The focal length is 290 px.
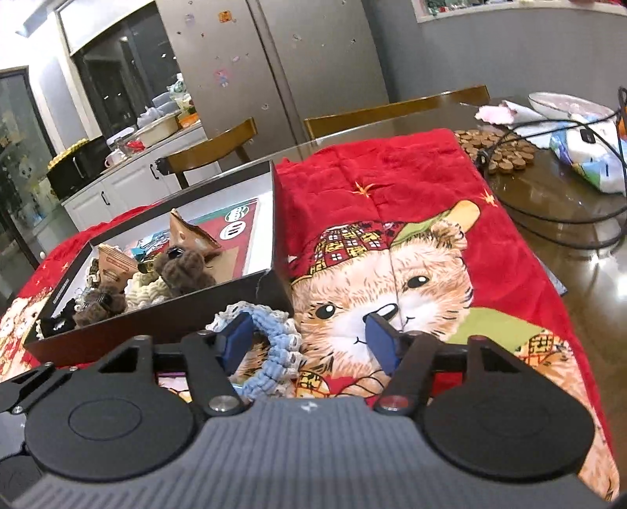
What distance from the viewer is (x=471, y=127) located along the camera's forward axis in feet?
1.359

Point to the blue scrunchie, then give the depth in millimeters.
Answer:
[274,352], 138 millimeters

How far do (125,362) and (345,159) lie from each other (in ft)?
1.101

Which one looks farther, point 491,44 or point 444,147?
point 491,44

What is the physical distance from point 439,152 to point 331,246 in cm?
19.1

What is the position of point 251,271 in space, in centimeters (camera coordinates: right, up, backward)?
(-4.8, -1.9, -23.5)

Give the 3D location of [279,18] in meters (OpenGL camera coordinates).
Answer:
(-0.146, 1.057, -1.036)

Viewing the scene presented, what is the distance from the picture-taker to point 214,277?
0.802ft

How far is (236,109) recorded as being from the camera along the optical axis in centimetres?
125.3

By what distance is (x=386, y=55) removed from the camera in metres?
1.215

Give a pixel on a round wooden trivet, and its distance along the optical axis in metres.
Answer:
(498, 150), 0.310 metres

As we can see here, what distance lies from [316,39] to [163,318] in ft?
4.585

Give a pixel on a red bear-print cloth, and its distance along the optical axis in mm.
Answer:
(392, 188), 275 mm

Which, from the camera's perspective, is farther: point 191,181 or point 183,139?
point 191,181

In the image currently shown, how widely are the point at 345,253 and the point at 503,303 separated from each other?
12.3 centimetres

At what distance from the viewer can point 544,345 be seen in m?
0.106

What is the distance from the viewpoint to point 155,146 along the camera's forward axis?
159.7 cm

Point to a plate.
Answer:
(564, 102)

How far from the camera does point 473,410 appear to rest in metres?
0.048

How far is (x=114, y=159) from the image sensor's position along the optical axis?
5.483ft

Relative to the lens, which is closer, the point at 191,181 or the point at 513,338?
the point at 513,338
